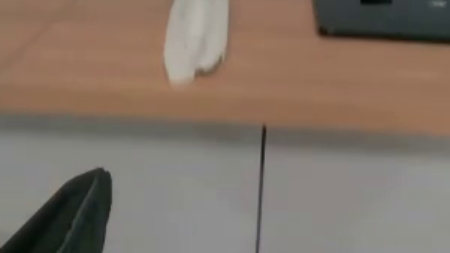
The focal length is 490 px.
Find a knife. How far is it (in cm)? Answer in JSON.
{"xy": [196, 18], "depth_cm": 30.2}
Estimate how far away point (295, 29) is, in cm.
34.1
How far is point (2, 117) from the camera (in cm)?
30.4
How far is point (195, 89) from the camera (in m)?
0.29
